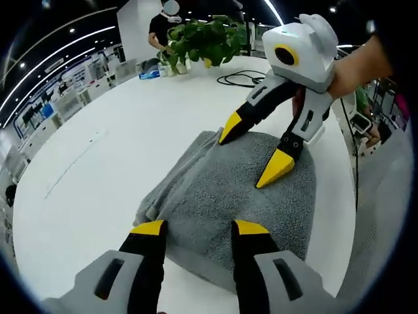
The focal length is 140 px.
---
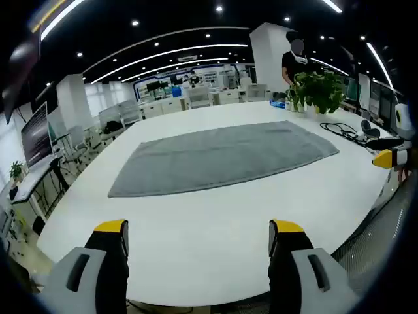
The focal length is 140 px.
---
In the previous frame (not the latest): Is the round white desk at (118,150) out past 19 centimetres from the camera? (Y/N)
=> Y
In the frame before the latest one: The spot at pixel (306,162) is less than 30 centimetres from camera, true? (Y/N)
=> Y
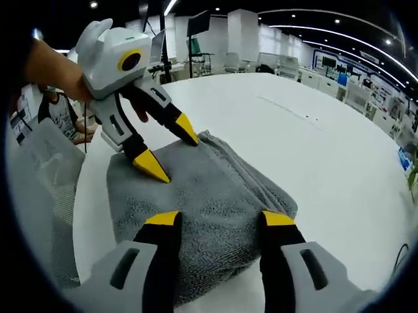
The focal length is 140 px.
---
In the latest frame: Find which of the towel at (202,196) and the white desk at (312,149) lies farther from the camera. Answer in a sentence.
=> Of the towel at (202,196) and the white desk at (312,149), the more remote from the camera is the white desk.
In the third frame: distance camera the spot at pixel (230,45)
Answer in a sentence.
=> Seen from the camera, the spot at pixel (230,45) lies at a depth of 346.2 centimetres.
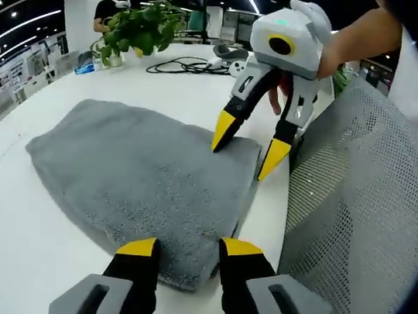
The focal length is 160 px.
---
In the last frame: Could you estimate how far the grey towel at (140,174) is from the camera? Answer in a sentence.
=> The range from the camera to the grey towel at (140,174) is 16.1 centimetres.
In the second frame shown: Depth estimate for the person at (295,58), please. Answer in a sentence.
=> The camera is separated from the person at (295,58) by 108.6 centimetres.
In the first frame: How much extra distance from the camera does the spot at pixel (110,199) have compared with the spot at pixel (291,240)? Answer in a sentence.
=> The depth of the spot at pixel (110,199) exceeds that of the spot at pixel (291,240) by 7.5 centimetres.
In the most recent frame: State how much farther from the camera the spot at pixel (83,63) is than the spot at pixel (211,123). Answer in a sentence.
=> Along the viewing axis, the spot at pixel (83,63) lies beyond the spot at pixel (211,123) by 28.4 centimetres.
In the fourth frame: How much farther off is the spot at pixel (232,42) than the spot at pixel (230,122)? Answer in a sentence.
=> The range offset of the spot at pixel (232,42) beyond the spot at pixel (230,122) is 496.4 centimetres.
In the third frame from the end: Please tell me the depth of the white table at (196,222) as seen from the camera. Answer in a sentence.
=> The picture puts the white table at (196,222) at a depth of 21.0 centimetres.
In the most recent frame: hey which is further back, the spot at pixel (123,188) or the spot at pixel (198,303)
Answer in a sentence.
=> From the camera's viewpoint, the farther of the spot at pixel (123,188) and the spot at pixel (198,303) is the spot at pixel (123,188).
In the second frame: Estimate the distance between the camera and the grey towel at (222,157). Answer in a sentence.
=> The distance between the lens and the grey towel at (222,157) is 37.3 centimetres.
